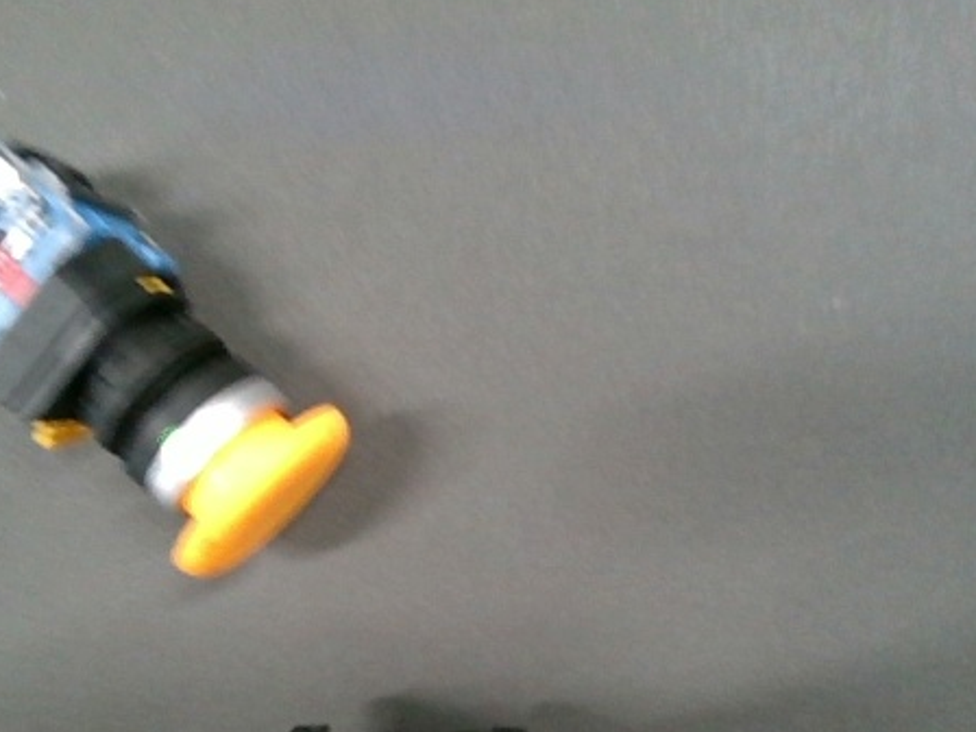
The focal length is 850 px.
Compute the real length of the yellow-capped button at pixel (273, 467). Reply in plain English.
The longest visible dimension of the yellow-capped button at pixel (273, 467) is 39 millimeters.

Depth reading at the yellow-capped button at pixel (273, 467)? Reply in plain English.
The estimated depth of the yellow-capped button at pixel (273, 467) from the camera is 140 millimeters.

